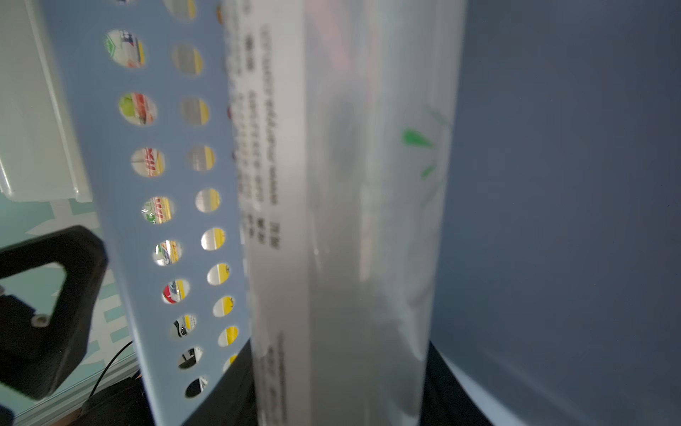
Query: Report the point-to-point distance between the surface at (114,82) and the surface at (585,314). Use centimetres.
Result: 14.1 cm
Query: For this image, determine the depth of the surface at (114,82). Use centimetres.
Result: 6.4 cm
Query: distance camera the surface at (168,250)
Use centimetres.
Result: 7.9 cm
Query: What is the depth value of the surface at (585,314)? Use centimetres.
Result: 6.5 cm
